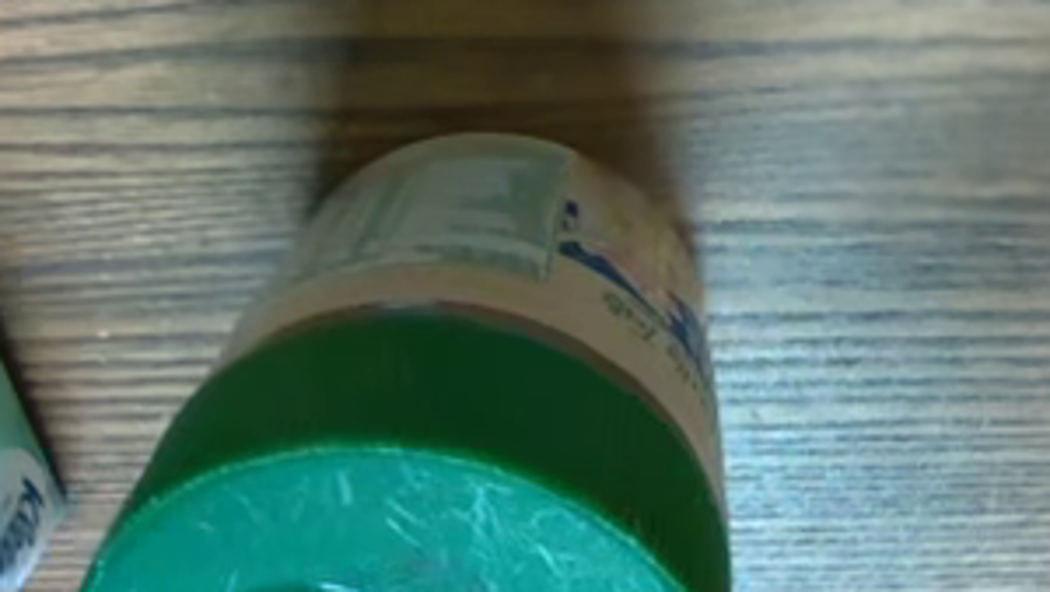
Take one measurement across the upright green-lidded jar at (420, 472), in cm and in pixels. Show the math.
Real size ≈ 5.8 cm
Edges: (145, 472), (722, 472)
Apparent size = 722 - 145 = 577 px
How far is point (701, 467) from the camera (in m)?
0.12
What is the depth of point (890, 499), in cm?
19.6
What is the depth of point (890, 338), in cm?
18.5
